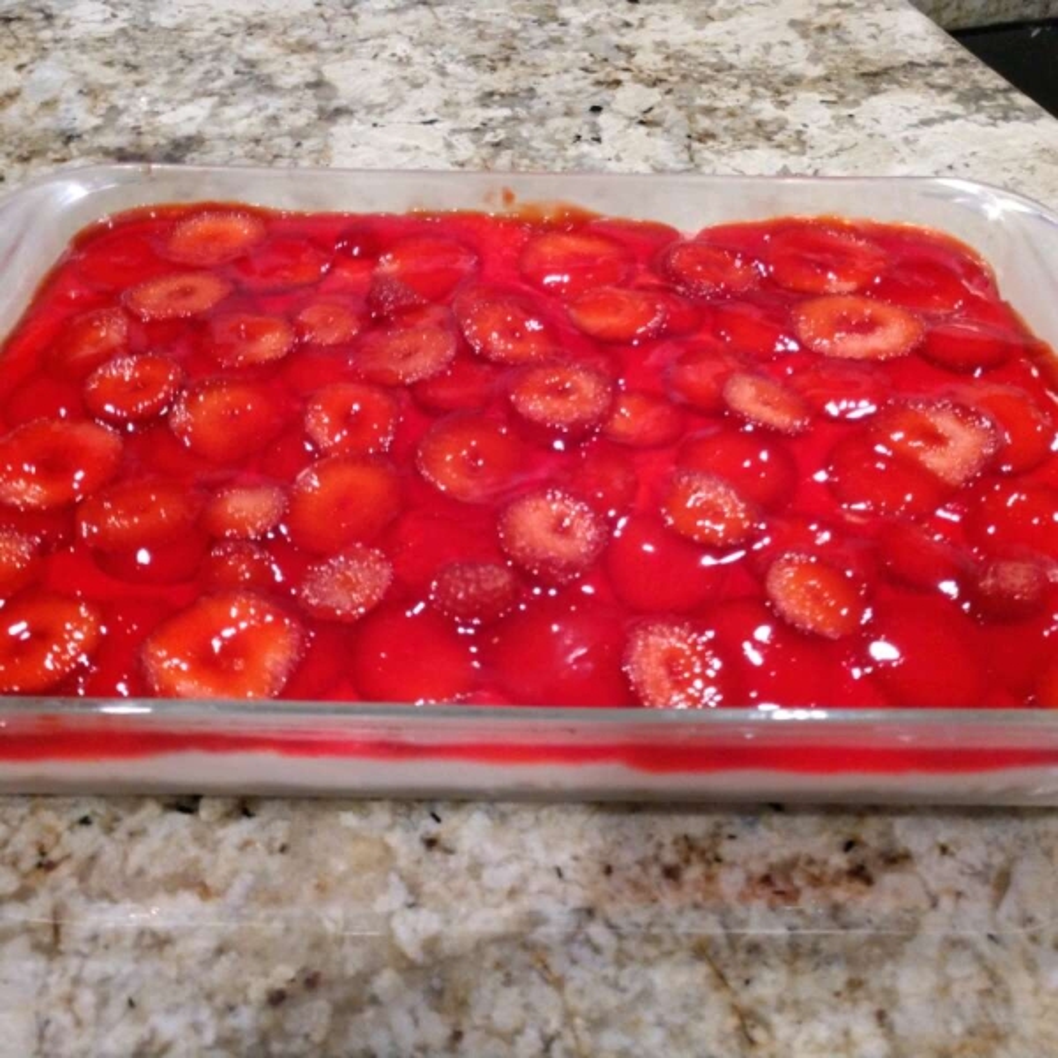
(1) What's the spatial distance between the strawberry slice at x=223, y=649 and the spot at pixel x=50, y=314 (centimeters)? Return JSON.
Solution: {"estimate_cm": 16.7}
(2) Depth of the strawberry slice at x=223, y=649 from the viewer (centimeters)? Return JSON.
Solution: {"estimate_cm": 47.8}
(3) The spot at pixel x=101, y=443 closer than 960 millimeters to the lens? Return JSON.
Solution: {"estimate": true}
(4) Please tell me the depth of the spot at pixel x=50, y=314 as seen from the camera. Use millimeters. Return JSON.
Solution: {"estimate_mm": 588}
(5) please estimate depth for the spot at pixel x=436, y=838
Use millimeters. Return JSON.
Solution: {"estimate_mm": 471}
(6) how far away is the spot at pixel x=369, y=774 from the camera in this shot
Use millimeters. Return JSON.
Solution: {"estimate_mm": 464}
